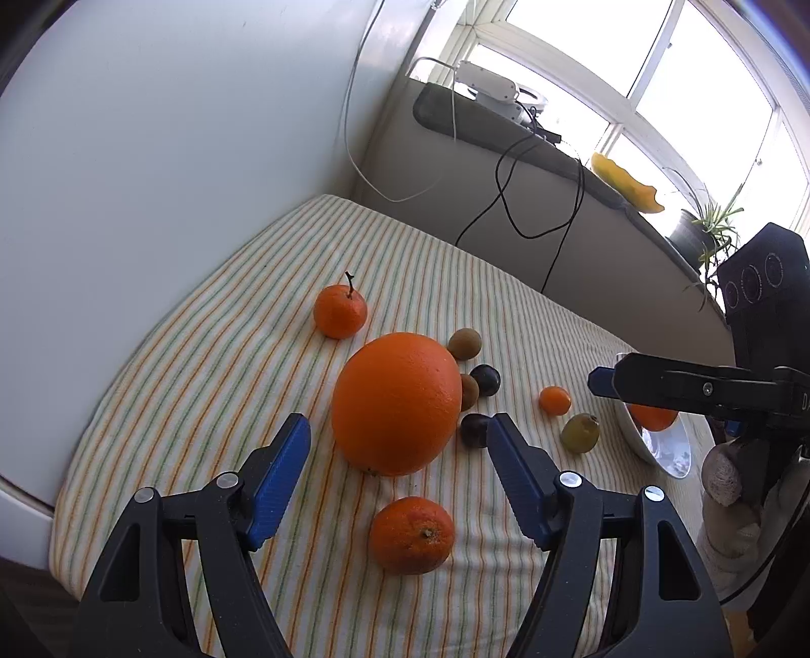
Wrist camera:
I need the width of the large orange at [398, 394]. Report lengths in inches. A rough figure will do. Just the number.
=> 2
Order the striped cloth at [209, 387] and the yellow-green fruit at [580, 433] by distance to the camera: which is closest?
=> striped cloth
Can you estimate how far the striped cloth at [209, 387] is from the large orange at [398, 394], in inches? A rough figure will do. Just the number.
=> 4
